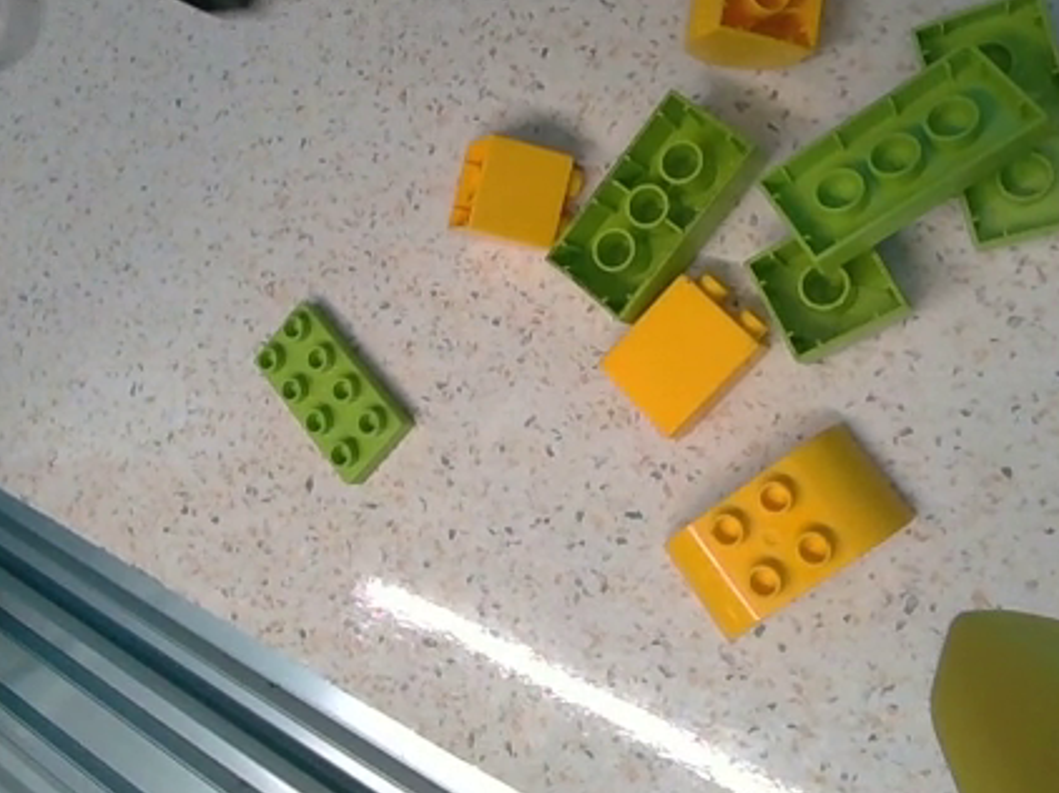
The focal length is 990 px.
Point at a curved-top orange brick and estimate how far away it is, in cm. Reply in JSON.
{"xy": [786, 525], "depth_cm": 26.4}
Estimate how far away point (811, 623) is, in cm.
27.6
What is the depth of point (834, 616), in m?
0.27
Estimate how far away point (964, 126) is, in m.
0.25
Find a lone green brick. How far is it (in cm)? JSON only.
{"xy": [332, 392], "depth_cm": 35.5}
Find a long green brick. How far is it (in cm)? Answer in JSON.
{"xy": [907, 149], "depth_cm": 25.7}
